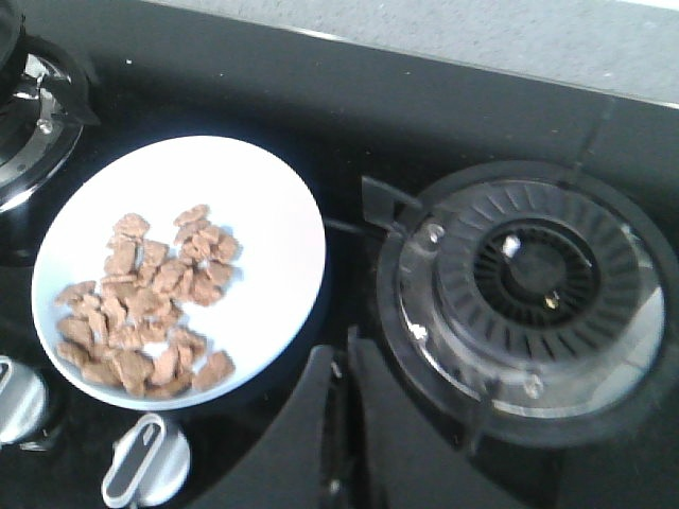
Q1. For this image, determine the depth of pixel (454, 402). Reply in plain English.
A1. I'd say 28.9 cm.

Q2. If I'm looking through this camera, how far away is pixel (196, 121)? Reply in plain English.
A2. Roughly 40.7 cm from the viewpoint.

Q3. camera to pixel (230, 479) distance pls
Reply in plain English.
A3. The depth is 6.7 cm.

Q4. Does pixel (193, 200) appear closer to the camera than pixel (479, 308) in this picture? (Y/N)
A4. N

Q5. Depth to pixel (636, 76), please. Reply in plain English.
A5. 40.1 cm or so.

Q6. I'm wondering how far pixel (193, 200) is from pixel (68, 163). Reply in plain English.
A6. They're about 11.0 cm apart.

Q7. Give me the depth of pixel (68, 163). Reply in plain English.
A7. 39.8 cm or so.

